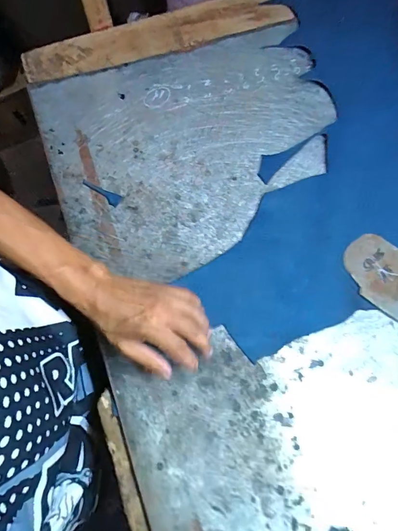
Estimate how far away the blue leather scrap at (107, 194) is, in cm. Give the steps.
Endpoints: (82, 182), (123, 200)
Actual size ~ 6.4 cm
Apparent size = sqrt((123 - 82)**2 + (200 - 182)**2) = 45 px
Focal length ~ 360 px
Depth = focal length * actual size / apparent size = 360 * 6.4 / 45 = 51.2 cm
